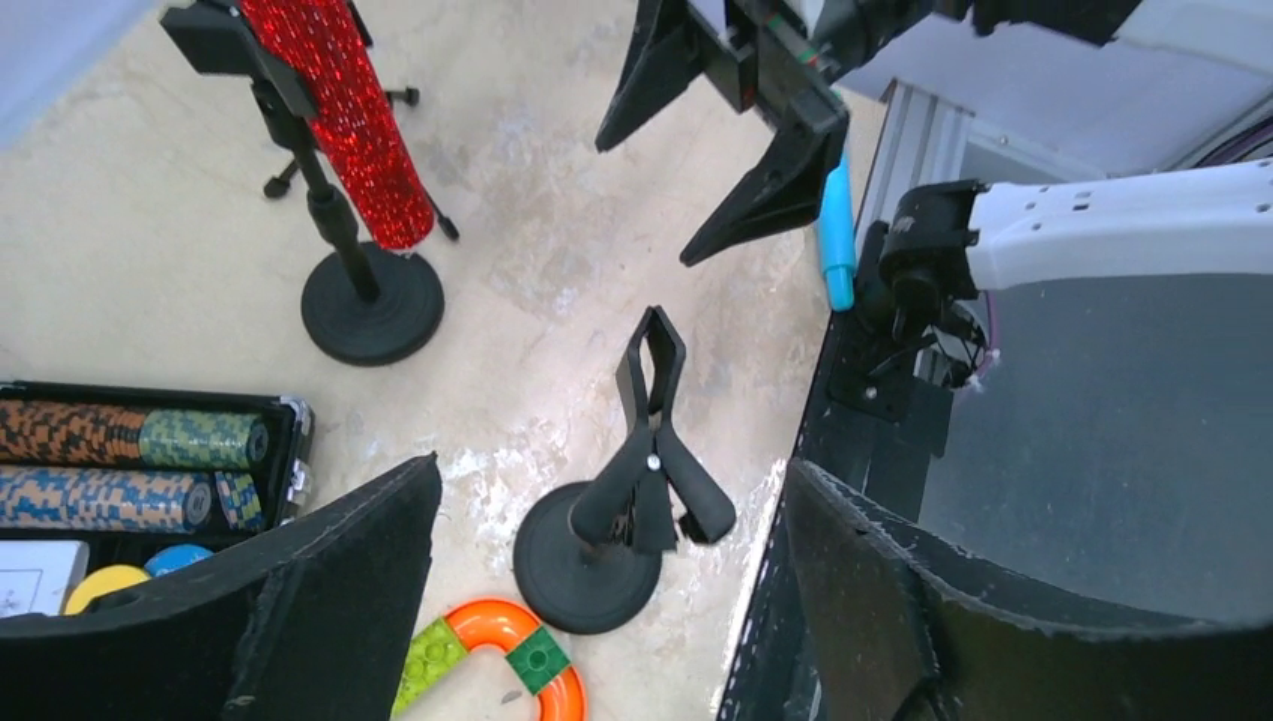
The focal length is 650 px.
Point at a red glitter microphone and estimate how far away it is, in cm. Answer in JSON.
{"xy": [320, 60], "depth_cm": 27.3}
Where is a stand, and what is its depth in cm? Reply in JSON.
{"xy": [598, 526], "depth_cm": 19.3}
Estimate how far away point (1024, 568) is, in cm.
52.5
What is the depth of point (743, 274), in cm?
59.8
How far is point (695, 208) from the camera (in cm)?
61.7
